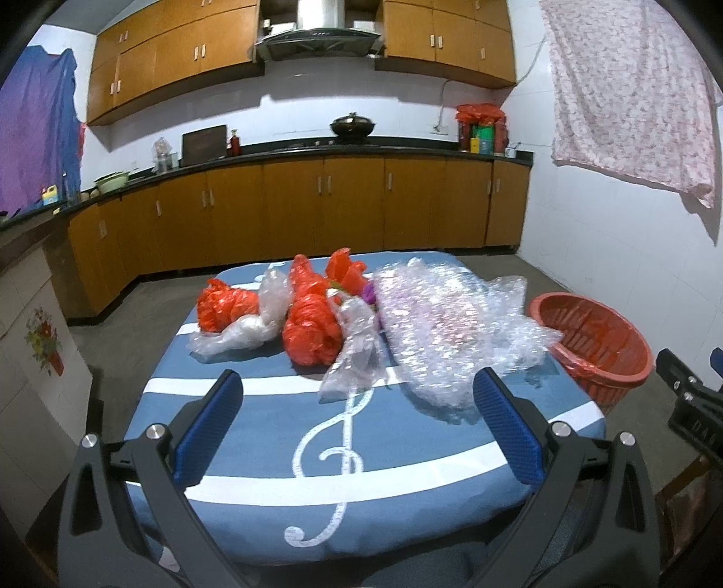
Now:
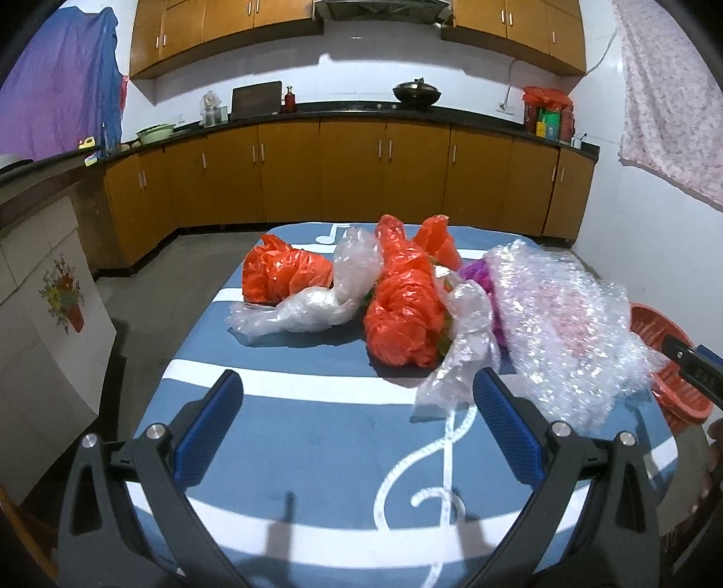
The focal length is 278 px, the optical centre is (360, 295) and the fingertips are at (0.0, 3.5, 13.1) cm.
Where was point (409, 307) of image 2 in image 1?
[307, 320]
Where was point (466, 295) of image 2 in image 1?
[350, 307]
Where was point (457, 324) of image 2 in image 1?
[345, 329]
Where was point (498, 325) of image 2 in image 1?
[381, 326]
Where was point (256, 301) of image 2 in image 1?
[209, 330]
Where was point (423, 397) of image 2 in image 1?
[326, 385]
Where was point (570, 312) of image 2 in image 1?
[446, 309]
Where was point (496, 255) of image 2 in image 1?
[379, 274]
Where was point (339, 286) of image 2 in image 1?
[264, 312]
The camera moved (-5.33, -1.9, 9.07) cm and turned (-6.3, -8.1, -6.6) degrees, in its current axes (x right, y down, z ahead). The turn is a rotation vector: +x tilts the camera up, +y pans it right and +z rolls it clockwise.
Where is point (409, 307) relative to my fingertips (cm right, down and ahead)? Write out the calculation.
Match in image 1: (307, 320)
Lens distortion: small
Without the rotation = (307, 320) rotated by (6.3, 8.1, 6.6) degrees = (346, 285)
Shift in x = 346 - 409 = -63 px
Pixels from centre = 346 - 360 = -14 px
Depth = (focal length * move right - pixels from centre * move ahead) / shift = (278 * (-5.33) - (-14) * 9.07) / (-63) = (-1481.74 - (-126.98)) / (-63) = -1354.76 / (-63) = 21.5 cm
Right of the camera = (x - centre x) * depth / focal length = (409 - 360) * 21.5 / 278 = 3.8 cm
Down from the camera = (y - centre y) * depth / focal length = (307 - 295) * 21.5 / 278 = 0.9 cm
From the fingertips = (right, down, depth) - fingertips = (3.8, 0.9, 21.5) - (0.0, 3.5, 13.1) = (3.8, -2.6, 8.4) cm
Would closing now pinch that exact spot? no
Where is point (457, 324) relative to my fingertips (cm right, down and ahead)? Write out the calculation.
Match in image 1: (345, 329)
Lens distortion: small
Without the rotation = (345, 329) rotated by (6.3, 8.1, 6.6) degrees = (382, 299)
Shift in x = 382 - 457 = -75 px
Pixels from centre = 382 - 360 = 22 px
Depth = (focal length * move right - pixels from centre * move ahead) / shift = (278 * (-5.33) - 22 * 9.07) / (-75) = (-1481.74 - 199.54) / (-75) = -1681.28 / (-75) = 22.4 cm
Right of the camera: about 8.2 cm
Down from the camera: about 2.4 cm
From the fingertips = (right, down, depth) - fingertips = (8.2, 2.4, 22.4) - (0.0, 3.5, 13.1) = (8.2, -1.1, 9.3) cm
Would closing now pinch that exact spot? no
